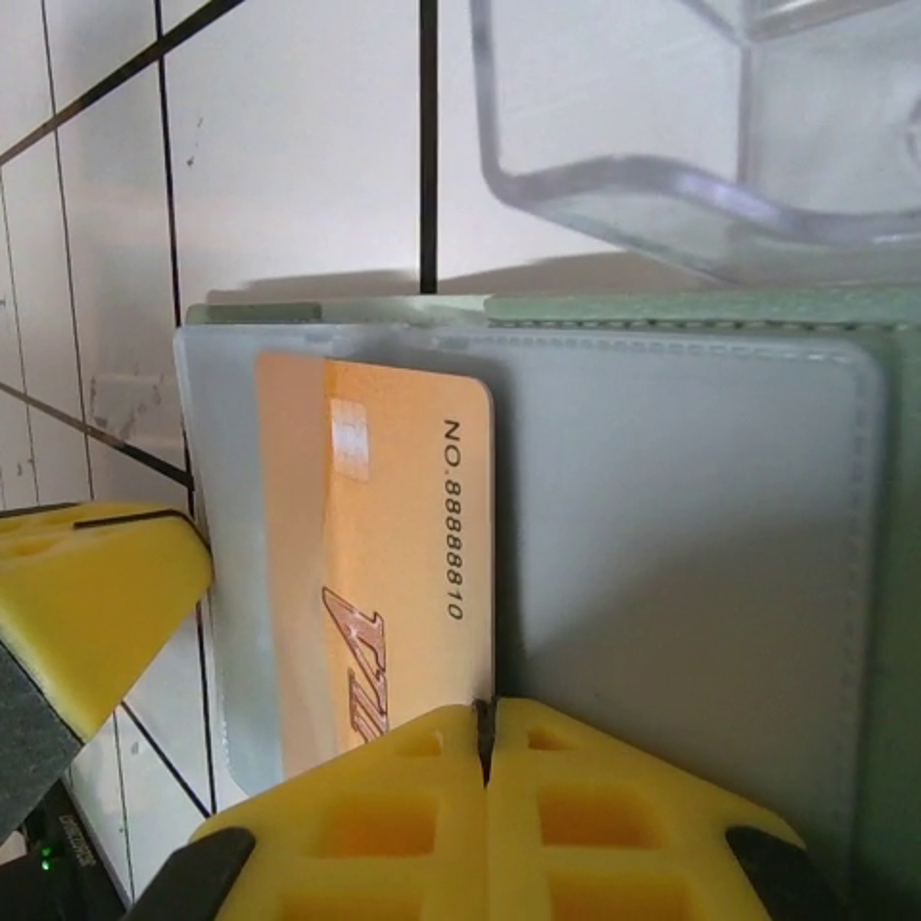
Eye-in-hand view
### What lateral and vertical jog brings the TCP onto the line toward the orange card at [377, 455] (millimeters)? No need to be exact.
Correction is 14 mm left and 30 mm up.

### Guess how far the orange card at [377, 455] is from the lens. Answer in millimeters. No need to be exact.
Roughly 99 mm from the viewpoint.

